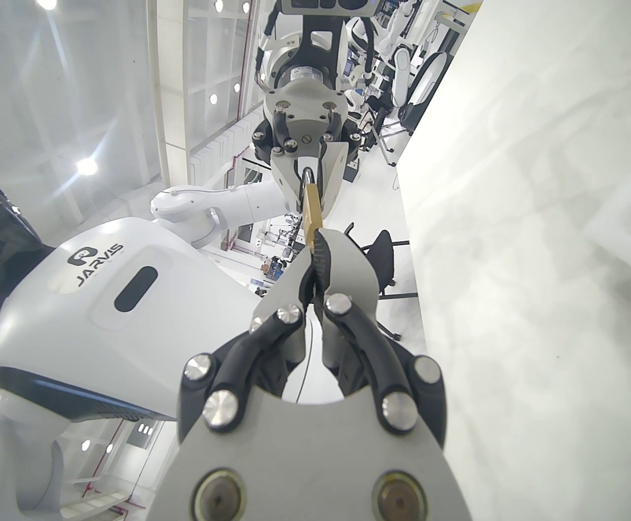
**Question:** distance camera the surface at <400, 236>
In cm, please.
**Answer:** Its depth is about 233.0 centimeters.

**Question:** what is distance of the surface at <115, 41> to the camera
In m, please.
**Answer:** Maybe 2.441 meters.

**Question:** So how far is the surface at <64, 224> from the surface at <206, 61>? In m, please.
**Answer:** The distance is about 3.312 meters.

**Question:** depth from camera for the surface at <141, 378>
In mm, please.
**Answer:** It's roughly 275 millimeters from the lens.

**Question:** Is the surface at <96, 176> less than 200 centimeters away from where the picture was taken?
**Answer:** Nope.

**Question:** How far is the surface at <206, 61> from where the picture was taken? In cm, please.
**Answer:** 378.6 centimeters, roughly.

